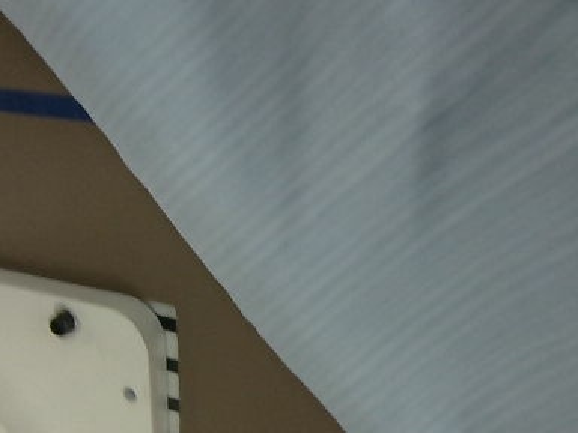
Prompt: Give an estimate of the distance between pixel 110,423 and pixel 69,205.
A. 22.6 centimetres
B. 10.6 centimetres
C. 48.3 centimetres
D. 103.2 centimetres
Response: B.

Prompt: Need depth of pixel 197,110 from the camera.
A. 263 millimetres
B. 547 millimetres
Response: A.

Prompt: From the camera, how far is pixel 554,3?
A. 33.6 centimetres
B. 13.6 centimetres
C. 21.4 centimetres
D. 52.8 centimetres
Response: C.

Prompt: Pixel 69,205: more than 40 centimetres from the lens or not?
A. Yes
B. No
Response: B.

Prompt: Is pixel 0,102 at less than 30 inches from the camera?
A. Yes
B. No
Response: A.

